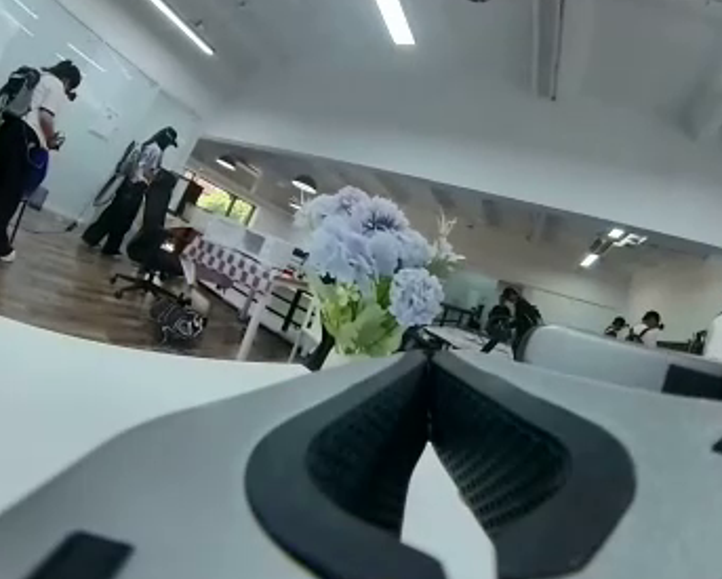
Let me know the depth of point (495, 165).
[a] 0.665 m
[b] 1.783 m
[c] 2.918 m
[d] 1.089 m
c
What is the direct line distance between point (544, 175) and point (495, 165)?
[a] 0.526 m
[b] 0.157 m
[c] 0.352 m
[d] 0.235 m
a
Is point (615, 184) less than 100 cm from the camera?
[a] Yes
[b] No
b
